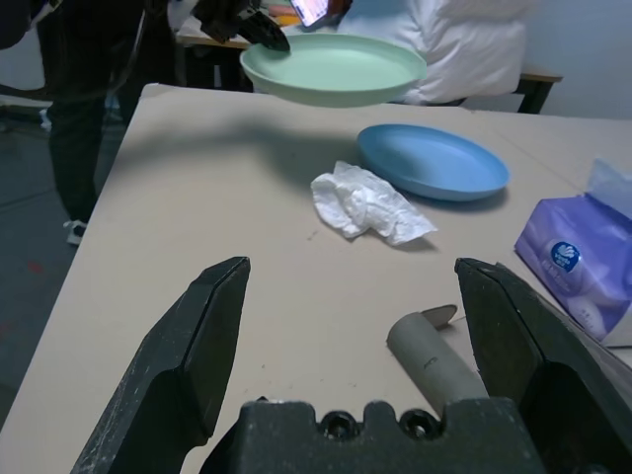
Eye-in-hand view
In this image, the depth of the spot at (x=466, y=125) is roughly 699 mm.
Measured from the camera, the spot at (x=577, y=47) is 1504 mm away.
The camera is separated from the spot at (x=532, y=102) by 1437 mm.
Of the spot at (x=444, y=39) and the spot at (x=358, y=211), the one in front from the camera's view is the spot at (x=358, y=211).
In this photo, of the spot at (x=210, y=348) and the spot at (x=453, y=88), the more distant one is the spot at (x=453, y=88).
